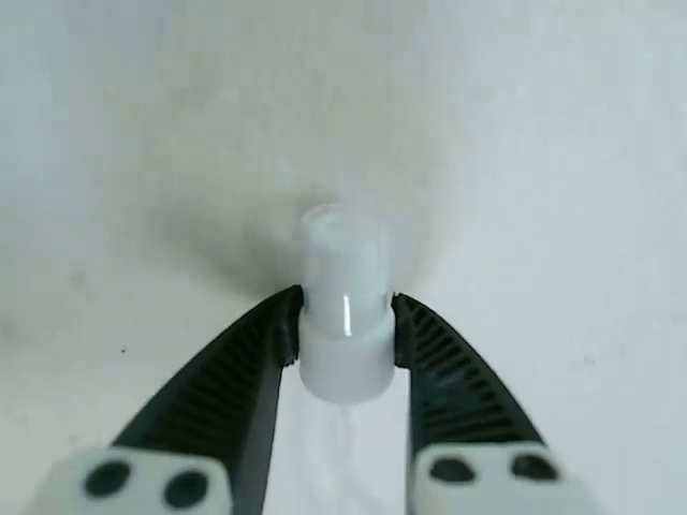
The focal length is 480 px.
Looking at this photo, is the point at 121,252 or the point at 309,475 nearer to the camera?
the point at 121,252

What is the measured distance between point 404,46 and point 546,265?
0.264 feet

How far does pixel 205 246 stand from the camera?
0.13 meters

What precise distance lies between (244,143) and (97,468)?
0.248 ft

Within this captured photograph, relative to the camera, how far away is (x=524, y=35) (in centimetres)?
11.8

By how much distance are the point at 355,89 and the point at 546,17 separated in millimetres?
49

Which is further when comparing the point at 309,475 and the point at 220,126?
the point at 309,475

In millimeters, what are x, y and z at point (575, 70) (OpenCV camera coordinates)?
(57, -48, 124)

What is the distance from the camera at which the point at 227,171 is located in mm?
121

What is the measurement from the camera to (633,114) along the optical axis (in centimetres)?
13.2

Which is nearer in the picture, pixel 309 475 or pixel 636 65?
pixel 636 65

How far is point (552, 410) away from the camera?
0.18 m

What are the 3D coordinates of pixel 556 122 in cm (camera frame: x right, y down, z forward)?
(5.4, -3.6, 13.0)

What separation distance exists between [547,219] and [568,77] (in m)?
0.04

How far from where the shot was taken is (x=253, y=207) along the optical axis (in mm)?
126

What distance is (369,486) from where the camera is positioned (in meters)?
0.18

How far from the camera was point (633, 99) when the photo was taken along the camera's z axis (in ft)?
0.43

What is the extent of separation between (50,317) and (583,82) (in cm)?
15.4

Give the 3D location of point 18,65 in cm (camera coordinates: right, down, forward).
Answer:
(-7.1, -4.1, 10.2)

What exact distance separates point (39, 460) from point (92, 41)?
12.8 cm

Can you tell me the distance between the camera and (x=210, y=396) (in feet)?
0.31
